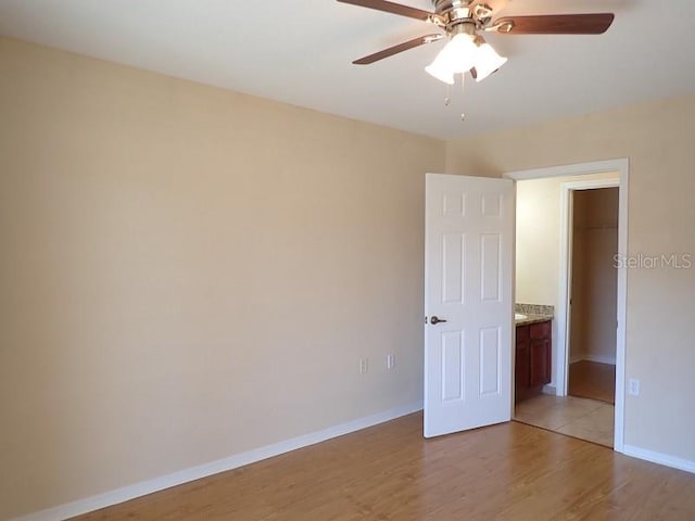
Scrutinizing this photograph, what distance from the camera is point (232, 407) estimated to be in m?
3.15

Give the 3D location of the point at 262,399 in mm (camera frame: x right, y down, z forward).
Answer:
(-591, 967, 3291)

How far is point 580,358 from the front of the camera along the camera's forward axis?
6203 mm

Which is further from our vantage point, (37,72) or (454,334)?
(454,334)

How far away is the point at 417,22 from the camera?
216 cm

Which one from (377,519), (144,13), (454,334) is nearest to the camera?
(144,13)

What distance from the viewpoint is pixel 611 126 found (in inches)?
136

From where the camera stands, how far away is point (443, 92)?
10.3 feet

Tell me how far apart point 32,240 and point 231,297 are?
1.16 m

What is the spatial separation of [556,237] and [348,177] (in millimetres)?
2405

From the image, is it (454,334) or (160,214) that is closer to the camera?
(160,214)

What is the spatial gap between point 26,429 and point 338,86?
8.51 feet

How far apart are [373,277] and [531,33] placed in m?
2.41

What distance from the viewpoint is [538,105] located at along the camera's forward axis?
3379 mm

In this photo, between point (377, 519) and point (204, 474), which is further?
point (204, 474)

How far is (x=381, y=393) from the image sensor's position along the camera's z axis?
13.2 ft

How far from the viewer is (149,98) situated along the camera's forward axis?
279 centimetres

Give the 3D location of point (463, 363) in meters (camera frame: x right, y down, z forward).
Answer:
(0.93, 0.83, 3.83)

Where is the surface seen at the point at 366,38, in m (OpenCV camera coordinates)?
(0.09, -1.08, 2.32)

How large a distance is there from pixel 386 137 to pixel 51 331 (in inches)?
110

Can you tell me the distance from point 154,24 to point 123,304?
4.88 feet

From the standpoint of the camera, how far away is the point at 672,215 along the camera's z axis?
10.5ft

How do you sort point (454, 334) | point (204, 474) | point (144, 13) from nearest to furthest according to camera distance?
point (144, 13) < point (204, 474) < point (454, 334)
